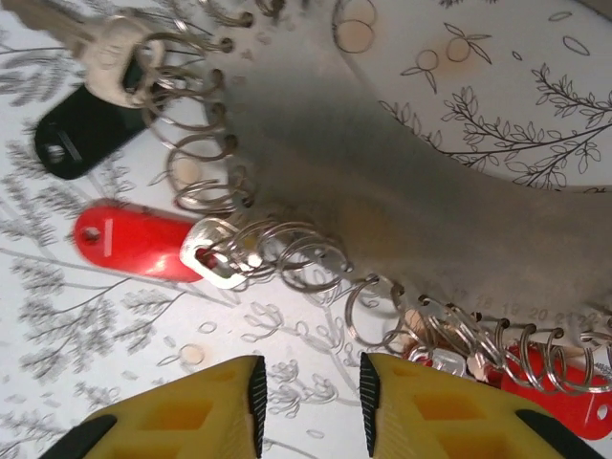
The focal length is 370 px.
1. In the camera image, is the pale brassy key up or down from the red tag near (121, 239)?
up
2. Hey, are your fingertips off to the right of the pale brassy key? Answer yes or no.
yes
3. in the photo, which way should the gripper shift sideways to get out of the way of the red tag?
right
